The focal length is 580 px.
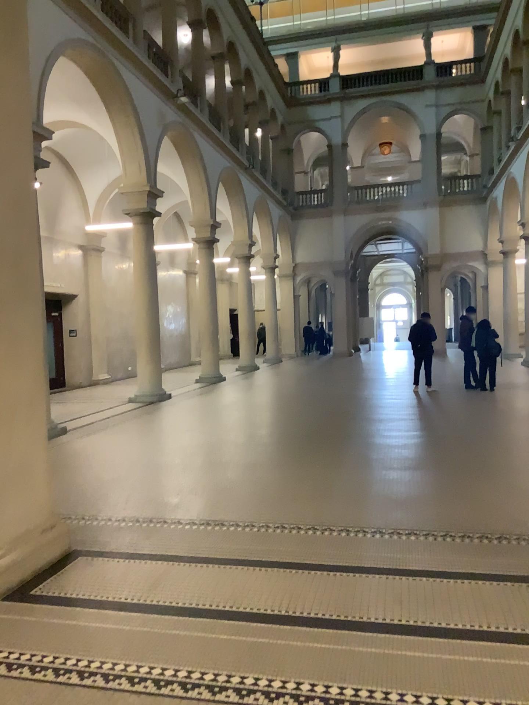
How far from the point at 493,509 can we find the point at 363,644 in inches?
84.7

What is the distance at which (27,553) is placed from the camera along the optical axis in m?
3.73

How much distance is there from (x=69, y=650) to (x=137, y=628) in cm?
35

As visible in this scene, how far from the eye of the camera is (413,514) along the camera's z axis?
178 inches

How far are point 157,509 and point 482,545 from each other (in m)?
2.51

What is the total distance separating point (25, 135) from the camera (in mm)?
4016

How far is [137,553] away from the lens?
4027 millimetres

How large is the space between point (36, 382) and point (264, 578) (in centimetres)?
199

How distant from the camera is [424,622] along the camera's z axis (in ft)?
9.81

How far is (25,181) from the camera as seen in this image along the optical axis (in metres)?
3.99

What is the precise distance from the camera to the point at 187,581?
11.8 ft

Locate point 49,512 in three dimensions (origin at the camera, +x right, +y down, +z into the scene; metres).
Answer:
(-1.53, 1.20, 4.18)

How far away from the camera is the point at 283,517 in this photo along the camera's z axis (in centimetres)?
457

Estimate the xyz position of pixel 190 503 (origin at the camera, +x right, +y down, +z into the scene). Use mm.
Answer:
(-614, 1336, 4898)

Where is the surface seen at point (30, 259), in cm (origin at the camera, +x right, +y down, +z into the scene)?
(-158, -58, 397)

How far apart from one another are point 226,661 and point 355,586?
40.1 inches

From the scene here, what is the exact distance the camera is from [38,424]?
402cm
